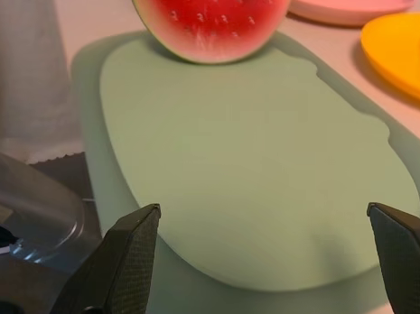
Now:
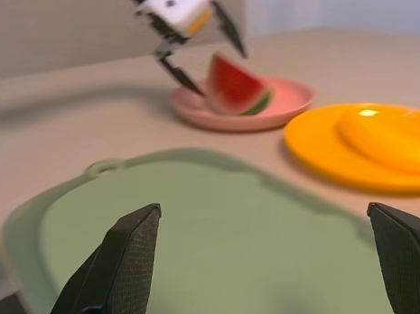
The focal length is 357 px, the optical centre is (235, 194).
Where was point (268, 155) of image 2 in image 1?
[342, 54]
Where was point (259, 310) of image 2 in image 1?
[262, 179]
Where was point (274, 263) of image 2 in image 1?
[295, 146]
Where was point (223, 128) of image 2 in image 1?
[303, 15]
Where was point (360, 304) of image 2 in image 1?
[361, 200]
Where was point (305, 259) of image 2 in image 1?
[327, 150]
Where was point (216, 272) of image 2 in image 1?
[237, 140]
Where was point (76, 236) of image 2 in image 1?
[128, 83]
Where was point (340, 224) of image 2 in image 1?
[379, 129]
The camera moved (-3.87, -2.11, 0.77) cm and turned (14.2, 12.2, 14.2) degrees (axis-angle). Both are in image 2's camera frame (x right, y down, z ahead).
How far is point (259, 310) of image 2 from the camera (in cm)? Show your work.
Same point in image 1: (262, 179)
Lens distortion: small
Corrected for the turn = (262, 179) rotated by (-14.2, -12.2, -14.2) degrees = (192, 271)
Disparity in x = 192 - 259 = -67 px
Pixels from centre = 192 - 235 = -43 px
Depth = (focal length * move right - pixels from centre * move ahead) / disparity = (357 * (-3.87) - (-43) * 0.77) / (-67) = (-1381.59 - (-33.11)) / (-67) = -1348.48 / (-67) = 20.1 cm
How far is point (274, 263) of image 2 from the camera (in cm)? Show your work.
Same point in image 1: (295, 146)
Lens distortion: small
Corrected for the turn = (295, 146) rotated by (-14.2, -12.2, -14.2) degrees = (216, 231)
Disparity in x = 216 - 274 = -58 px
Pixels from centre = 216 - 235 = -19 px
Depth = (focal length * move right - pixels from centre * move ahead) / disparity = (357 * (-3.87) - (-19) * 0.77) / (-58) = (-1381.59 - (-14.63)) / (-58) = -1366.96 / (-58) = 23.6 cm
